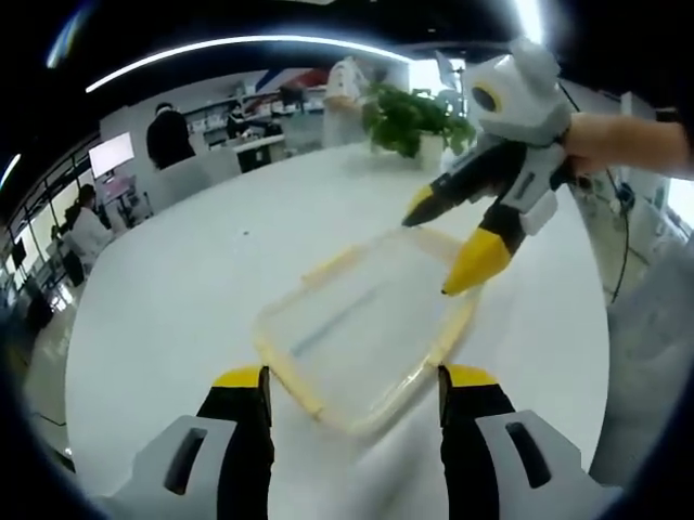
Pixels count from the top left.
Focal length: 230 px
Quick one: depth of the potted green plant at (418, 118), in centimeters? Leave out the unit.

54.1

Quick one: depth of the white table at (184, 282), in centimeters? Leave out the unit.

28.6

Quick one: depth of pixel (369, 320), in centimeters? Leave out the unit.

21.4

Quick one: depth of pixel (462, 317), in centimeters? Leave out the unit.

20.2

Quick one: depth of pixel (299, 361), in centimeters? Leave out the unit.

17.9

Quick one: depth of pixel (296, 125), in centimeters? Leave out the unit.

184.4

